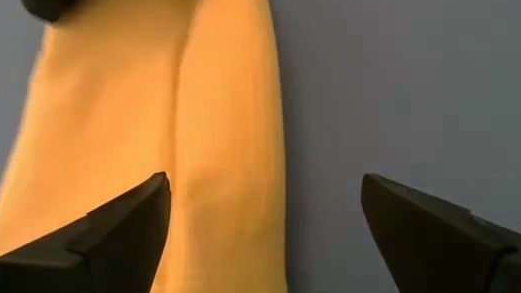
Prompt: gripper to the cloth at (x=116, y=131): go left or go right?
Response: left

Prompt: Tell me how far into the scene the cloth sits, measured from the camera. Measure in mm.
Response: 177

